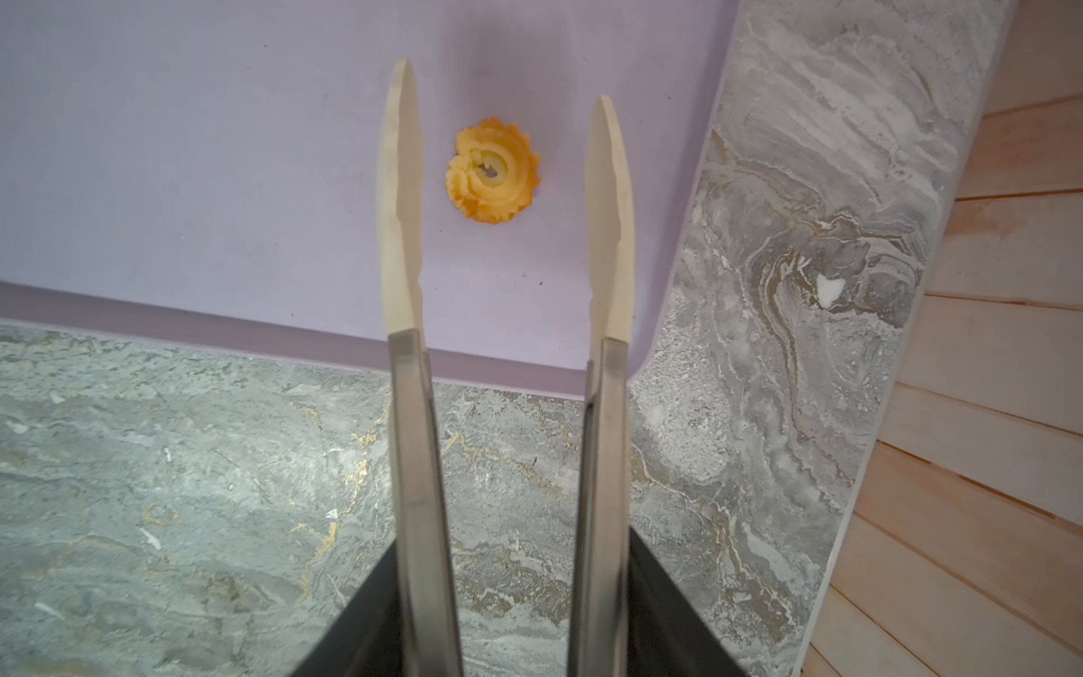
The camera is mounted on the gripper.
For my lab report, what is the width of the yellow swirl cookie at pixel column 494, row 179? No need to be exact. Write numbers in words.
four centimetres
